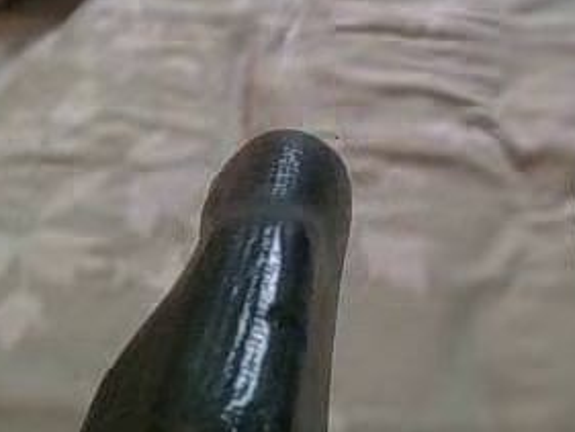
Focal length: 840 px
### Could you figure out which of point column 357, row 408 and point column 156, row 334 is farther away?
point column 357, row 408

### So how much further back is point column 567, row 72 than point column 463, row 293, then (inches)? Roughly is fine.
4 inches

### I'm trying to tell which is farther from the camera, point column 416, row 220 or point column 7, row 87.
point column 7, row 87

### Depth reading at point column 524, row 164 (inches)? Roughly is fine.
17 inches

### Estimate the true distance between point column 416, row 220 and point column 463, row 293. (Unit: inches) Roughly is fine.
2 inches

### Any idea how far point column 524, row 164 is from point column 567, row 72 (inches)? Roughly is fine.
3 inches

